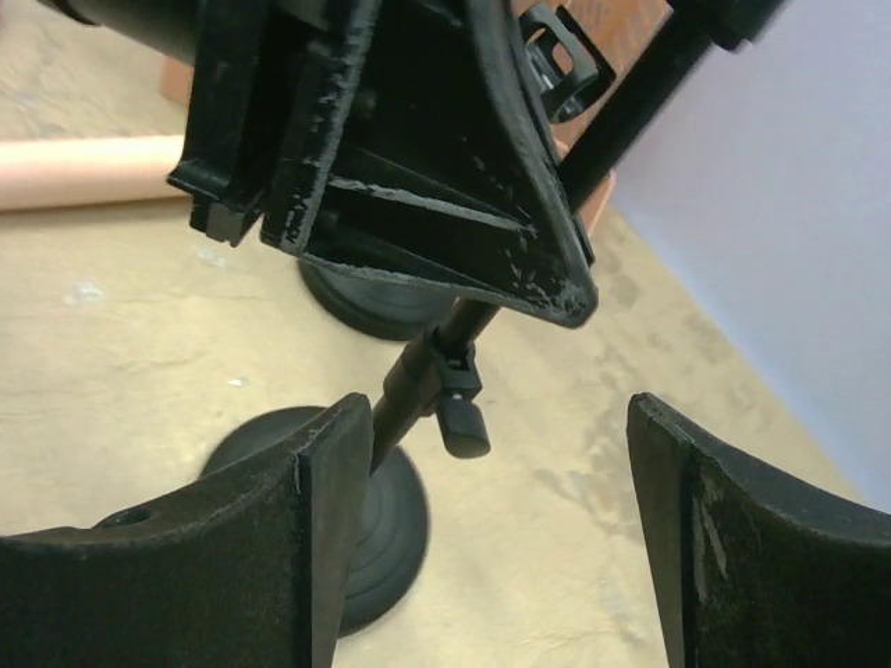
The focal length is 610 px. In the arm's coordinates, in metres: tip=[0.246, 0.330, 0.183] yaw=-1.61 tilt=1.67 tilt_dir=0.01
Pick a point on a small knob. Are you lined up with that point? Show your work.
Small knob: pixel (460, 418)
Spot straight below the gripper: (307, 633)
Offset right in the picture ≈ 0.002 m
Offset up in the picture ≈ 0.019 m
Picture right, in the arm's axes = (cos(yaw), sin(yaw)) = (cos(-1.61), sin(-1.61)) = (-0.039, -0.999)
Picture up, in the arm's axes = (-sin(yaw), cos(yaw)) = (0.999, -0.039)
Move = offset right * picture right + offset up * picture up = 0.002 * (-0.039, -0.999) + 0.019 * (0.999, -0.039) = (0.019, -0.003) m
Goal = tip + move = (0.246, 0.330) + (0.019, -0.003) = (0.265, 0.327) m
Distance to move = sqrt(0.019^2 + (-0.003)^2) = 0.019 m
Lined up (within 0.02 m)? 0.019 < 0.02, so yes
